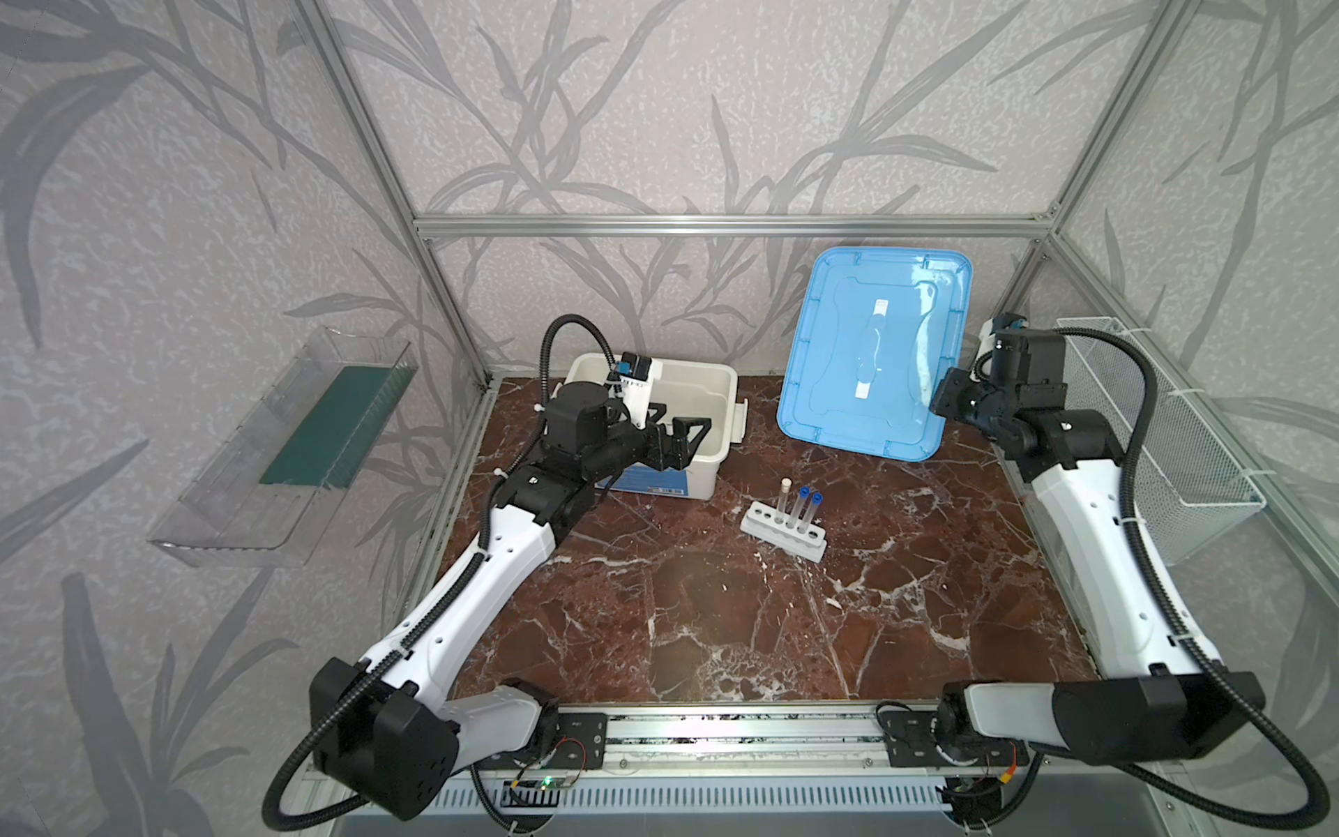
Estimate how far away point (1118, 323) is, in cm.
80.4
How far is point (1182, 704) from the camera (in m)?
0.38
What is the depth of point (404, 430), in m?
0.99
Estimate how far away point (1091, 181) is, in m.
0.89
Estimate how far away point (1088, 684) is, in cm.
43.1
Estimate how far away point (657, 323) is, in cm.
118.9
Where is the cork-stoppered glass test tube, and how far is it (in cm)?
(787, 484), 86.4 cm
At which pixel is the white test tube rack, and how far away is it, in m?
(806, 539), 0.922 m
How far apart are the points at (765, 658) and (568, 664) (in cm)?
32.0
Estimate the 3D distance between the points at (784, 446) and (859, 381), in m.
0.33
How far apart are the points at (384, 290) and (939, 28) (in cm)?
99.9
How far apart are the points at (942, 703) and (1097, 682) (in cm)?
31.3
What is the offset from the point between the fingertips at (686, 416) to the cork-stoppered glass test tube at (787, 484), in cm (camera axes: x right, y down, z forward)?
16.6, 11.4, 12.0
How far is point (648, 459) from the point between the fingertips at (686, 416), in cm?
10.5
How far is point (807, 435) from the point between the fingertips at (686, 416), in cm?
21.0
